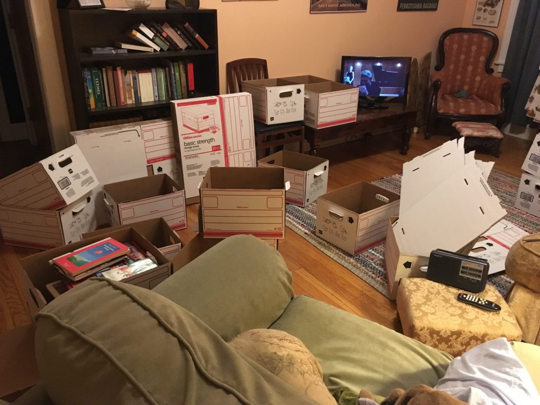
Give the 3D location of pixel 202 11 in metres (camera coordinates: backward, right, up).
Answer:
(-3.04, -0.47, 1.33)

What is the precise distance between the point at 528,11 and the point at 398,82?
63.6 inches

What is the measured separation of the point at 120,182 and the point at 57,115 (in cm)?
80

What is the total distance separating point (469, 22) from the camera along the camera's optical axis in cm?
501

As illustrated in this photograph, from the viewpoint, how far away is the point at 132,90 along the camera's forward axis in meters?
3.11

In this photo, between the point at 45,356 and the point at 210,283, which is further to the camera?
the point at 210,283

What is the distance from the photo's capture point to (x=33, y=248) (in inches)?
103

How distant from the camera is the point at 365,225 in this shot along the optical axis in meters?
2.56

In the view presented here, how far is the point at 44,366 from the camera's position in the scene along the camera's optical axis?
2.63 feet

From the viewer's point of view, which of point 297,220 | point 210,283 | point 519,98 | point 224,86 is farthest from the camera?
point 519,98

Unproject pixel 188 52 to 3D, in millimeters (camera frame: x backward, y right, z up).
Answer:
(-3154, -589, 1082)

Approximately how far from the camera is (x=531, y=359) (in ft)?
4.60

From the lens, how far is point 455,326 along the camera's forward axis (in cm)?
173

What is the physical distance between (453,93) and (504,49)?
27.6 inches

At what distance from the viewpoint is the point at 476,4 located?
4887 millimetres

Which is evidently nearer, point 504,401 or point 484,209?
point 504,401

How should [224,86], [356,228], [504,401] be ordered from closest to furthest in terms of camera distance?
[504,401] < [356,228] < [224,86]

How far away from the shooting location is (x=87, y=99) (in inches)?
114

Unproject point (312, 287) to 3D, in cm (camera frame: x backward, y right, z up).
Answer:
(-237, 23, -46)

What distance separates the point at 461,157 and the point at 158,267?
5.82 ft

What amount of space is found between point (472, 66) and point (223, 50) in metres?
2.84

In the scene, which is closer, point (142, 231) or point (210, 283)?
point (210, 283)

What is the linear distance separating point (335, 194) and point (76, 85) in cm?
186
